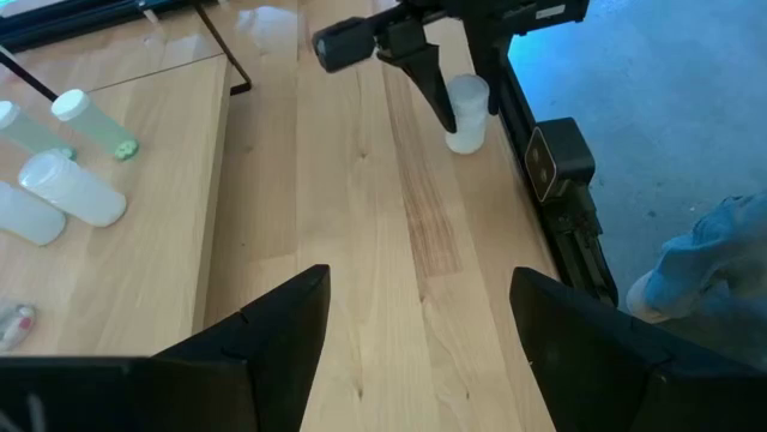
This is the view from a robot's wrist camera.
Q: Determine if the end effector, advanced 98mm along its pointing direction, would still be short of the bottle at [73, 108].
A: yes
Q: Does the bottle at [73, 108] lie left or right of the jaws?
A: left
